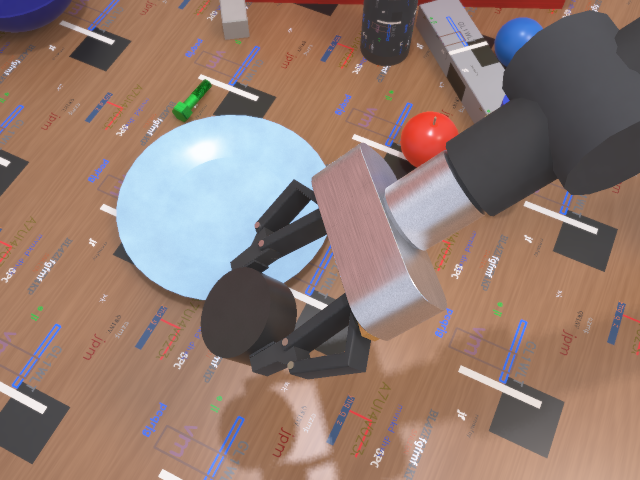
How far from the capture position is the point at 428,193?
34.7 cm

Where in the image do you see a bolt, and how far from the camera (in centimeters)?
(191, 101), 71.8 centimeters

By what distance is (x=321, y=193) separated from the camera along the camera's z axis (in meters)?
0.39

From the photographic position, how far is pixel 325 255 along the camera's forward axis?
0.65 meters

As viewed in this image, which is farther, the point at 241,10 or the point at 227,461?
the point at 241,10

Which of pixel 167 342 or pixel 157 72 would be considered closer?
pixel 167 342

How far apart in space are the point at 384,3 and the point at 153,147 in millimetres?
285

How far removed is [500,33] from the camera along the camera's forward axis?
73.2 cm

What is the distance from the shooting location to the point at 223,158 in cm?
69.5

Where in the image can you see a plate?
(211, 199)

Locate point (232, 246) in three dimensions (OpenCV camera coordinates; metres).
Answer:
(-0.086, 0.006, 0.645)

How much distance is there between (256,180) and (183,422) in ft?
0.83

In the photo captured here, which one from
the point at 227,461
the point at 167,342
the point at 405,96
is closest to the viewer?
the point at 227,461

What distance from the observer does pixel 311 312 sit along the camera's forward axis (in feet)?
2.02

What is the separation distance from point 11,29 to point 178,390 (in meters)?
0.47

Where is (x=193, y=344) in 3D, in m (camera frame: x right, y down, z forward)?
(-0.116, 0.096, 0.601)

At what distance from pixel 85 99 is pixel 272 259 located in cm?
42.0

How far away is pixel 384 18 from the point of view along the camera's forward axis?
700 mm

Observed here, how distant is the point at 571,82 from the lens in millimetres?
307
